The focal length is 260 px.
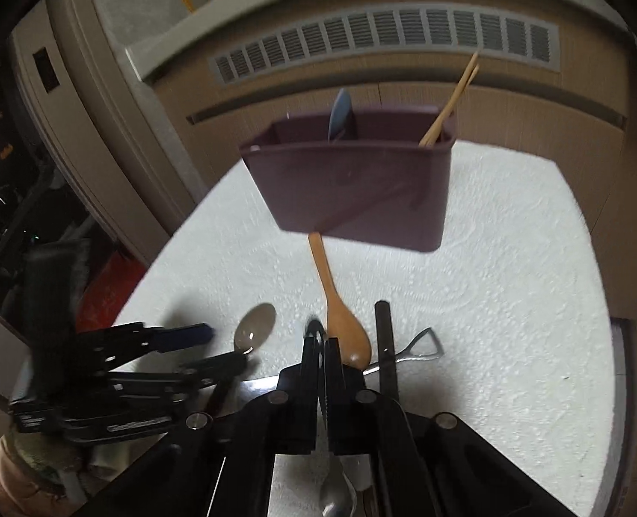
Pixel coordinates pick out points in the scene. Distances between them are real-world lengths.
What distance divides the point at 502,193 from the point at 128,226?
768mm

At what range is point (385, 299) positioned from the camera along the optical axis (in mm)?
204

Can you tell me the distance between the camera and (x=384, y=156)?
0.166 m

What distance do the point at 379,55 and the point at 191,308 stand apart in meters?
0.420

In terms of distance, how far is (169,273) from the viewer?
12.01 inches

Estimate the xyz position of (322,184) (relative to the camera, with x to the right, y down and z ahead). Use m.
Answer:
(0.003, -0.062, 0.213)

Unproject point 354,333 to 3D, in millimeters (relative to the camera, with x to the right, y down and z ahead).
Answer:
(26, 55, 185)

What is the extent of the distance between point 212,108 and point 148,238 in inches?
15.10

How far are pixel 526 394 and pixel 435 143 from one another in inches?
8.16

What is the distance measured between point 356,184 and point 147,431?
215 millimetres

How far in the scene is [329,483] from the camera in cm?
12.0

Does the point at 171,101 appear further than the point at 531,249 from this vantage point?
Yes

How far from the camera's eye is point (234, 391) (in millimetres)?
179

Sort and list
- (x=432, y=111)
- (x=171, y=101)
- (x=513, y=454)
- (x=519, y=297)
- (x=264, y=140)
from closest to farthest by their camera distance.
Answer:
(x=513, y=454) → (x=519, y=297) → (x=432, y=111) → (x=264, y=140) → (x=171, y=101)

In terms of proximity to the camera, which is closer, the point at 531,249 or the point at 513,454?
the point at 513,454

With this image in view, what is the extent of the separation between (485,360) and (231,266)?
258mm

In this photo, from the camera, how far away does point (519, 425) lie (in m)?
0.107

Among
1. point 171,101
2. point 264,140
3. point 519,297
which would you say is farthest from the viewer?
point 171,101

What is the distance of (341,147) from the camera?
6.90 inches

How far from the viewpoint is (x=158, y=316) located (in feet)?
0.850

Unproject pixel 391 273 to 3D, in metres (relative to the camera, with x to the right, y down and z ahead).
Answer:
(0.062, 0.012, 0.219)

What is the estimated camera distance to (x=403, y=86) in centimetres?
32.5

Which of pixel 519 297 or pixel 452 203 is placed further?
pixel 452 203
